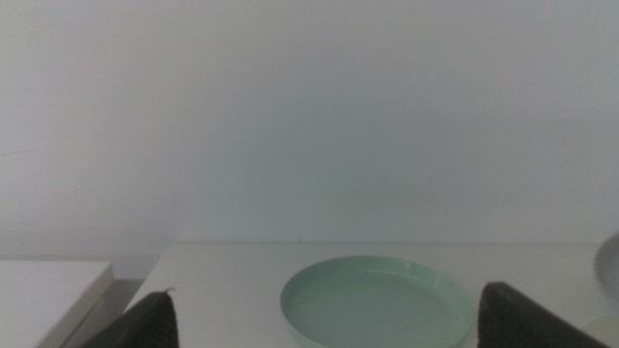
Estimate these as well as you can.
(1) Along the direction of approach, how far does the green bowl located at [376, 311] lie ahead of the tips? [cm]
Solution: 32.5
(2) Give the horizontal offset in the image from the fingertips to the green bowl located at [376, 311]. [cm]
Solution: right: 6.1
